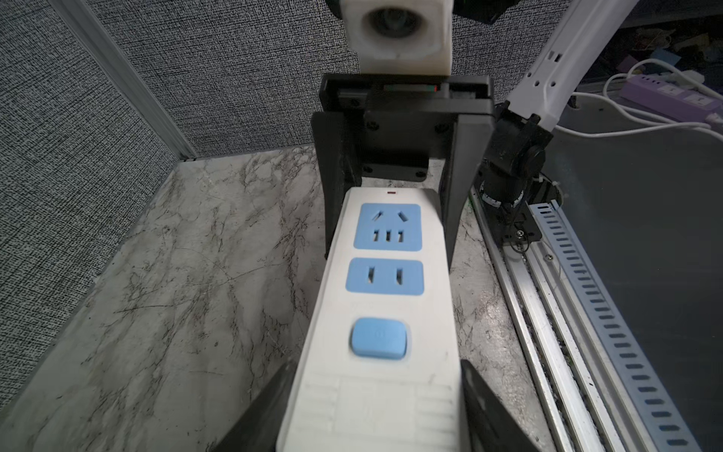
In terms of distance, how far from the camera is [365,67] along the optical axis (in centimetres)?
14.3

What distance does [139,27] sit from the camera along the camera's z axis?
19.98 inches

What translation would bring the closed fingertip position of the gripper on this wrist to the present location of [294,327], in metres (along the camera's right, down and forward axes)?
(-0.109, 0.081, 0.271)

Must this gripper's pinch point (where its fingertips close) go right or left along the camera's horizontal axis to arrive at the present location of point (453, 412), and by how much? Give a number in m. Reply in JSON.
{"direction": "right", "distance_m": 0.026}

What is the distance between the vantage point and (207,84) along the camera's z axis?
58.7 cm

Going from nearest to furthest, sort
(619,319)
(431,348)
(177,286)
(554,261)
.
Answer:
1. (431,348)
2. (619,319)
3. (554,261)
4. (177,286)

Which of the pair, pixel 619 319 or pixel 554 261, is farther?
pixel 554 261

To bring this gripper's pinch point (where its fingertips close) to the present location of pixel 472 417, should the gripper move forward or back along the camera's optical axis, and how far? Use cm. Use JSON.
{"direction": "back", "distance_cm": 1.8}

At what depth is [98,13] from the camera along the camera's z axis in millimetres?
491

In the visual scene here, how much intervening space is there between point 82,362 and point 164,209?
0.29m

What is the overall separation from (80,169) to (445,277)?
69.7 cm

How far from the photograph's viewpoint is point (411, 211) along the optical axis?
135 mm

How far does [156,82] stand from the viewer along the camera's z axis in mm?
579

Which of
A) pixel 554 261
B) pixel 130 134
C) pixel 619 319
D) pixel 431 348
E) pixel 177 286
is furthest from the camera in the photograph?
pixel 130 134

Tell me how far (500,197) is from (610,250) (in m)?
0.17

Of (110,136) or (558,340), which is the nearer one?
(558,340)

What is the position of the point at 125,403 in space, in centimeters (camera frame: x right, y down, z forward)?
(-32.3, 21.3, 33.3)

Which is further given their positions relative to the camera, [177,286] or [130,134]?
[130,134]

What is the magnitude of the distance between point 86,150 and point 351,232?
665 millimetres

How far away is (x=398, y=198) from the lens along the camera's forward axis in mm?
142

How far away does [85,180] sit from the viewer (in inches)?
19.00

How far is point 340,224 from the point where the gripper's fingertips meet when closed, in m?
0.07

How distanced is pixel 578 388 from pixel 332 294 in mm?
345

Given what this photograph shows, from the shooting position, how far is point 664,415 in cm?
26.5

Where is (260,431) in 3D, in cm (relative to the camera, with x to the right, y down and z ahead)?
(-3.0, 5.1, 6.8)

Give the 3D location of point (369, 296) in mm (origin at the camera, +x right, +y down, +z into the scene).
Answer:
(0, 26, 106)

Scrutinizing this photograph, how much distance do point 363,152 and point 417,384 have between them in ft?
0.45
